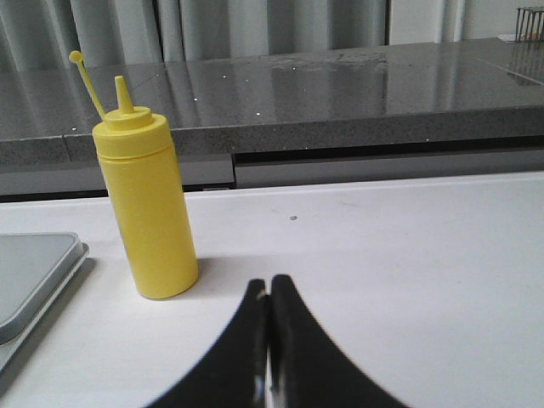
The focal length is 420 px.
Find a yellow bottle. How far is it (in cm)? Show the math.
Location: (146, 212)
Endpoints: (103, 179), (177, 158)
Span in pixels = √((177 − 103)² + (179 − 158)²) = 77 px
Physical span ≈ 6.2 cm
Distance from the camera = focal length × physical span ÷ span in pixels = 420 × 6.2 ÷ 77 = 33.8 cm
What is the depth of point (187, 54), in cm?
112.0
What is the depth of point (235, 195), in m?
0.585
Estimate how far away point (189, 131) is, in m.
0.565
